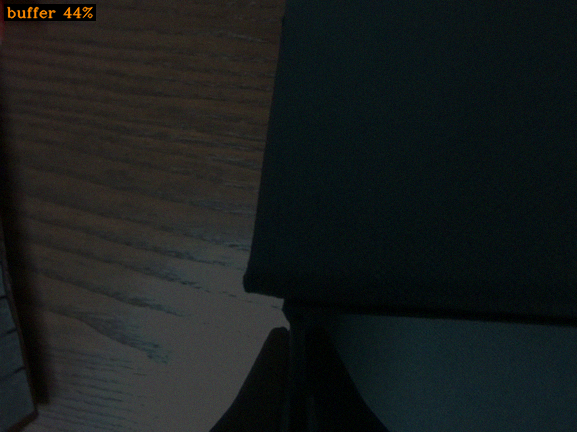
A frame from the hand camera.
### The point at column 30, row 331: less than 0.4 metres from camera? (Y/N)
Y

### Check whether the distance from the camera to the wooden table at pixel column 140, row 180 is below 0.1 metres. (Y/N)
N

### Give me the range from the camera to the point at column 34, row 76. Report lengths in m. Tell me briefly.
The camera is 0.164 metres from the point at column 34, row 76.

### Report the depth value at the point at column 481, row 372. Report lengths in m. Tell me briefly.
Its depth is about 0.142 metres.

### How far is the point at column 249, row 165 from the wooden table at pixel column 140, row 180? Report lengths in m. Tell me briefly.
Looks like 0.047 metres.

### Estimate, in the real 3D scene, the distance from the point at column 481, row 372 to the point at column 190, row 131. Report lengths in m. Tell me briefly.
0.143 metres or so.

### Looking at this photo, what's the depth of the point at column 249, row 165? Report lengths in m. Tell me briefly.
About 0.153 metres from the camera.

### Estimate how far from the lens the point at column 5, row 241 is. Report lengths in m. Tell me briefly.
Depth: 0.172 metres.

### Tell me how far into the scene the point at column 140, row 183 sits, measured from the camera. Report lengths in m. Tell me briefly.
It's about 0.161 metres away.

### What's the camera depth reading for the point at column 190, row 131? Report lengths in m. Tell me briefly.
The depth is 0.156 metres.

